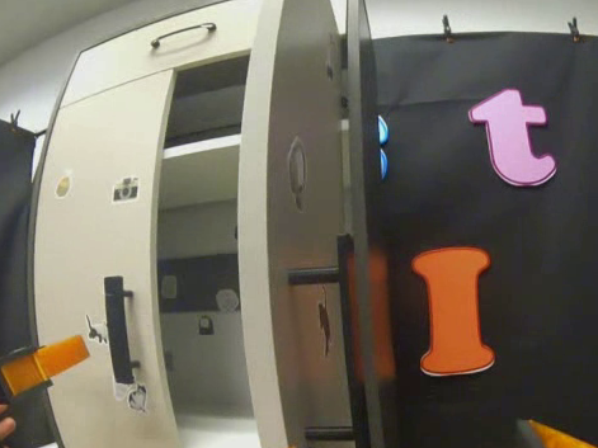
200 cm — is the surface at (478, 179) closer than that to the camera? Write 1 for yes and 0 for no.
1
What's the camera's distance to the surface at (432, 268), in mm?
749
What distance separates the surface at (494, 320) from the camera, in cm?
68.3
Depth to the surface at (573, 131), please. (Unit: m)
0.704
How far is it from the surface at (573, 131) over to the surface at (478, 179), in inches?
10.2
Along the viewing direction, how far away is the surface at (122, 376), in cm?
40.2
